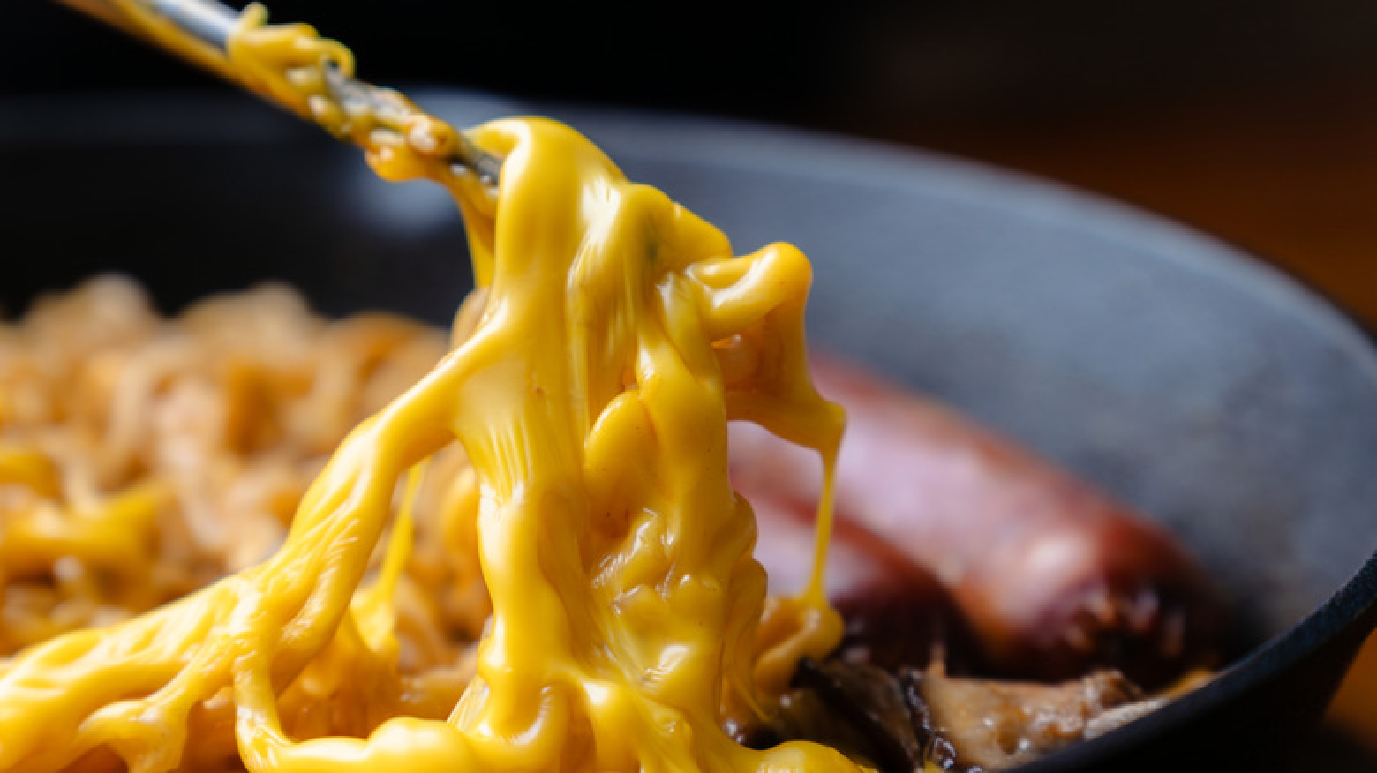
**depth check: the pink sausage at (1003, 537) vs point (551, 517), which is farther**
The pink sausage at (1003, 537).

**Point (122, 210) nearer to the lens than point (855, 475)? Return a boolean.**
False

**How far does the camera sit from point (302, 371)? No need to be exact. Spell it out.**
Thirty-six centimetres.

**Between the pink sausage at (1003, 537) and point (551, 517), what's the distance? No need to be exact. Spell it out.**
Ten centimetres.

